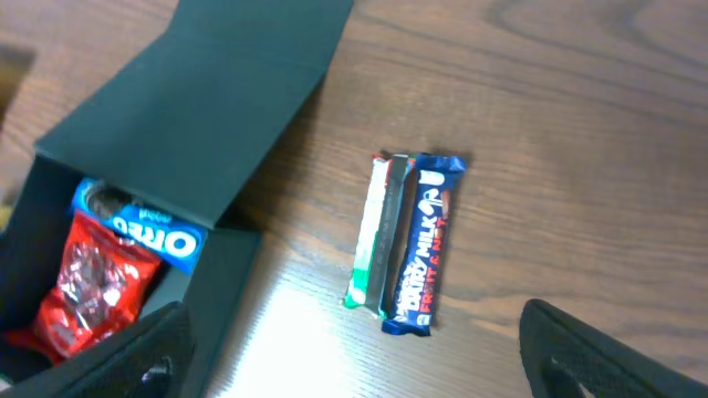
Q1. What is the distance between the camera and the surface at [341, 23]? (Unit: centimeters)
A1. 34.6 centimeters

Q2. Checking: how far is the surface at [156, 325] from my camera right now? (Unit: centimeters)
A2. 7.2 centimeters

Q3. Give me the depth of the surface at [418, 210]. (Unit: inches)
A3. 11.2 inches

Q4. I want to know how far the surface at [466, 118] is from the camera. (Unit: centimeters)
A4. 30.6 centimeters

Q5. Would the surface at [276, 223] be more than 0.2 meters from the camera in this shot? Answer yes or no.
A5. Yes

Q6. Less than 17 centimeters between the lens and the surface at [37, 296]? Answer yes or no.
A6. No

